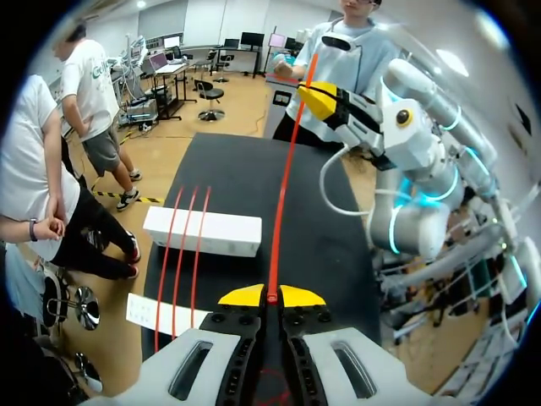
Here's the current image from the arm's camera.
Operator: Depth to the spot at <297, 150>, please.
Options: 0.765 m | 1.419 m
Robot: 0.765 m
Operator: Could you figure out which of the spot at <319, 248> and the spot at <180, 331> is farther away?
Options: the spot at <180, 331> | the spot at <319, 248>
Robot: the spot at <319, 248>
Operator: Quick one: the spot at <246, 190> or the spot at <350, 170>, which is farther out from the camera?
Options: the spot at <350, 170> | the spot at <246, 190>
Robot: the spot at <350, 170>
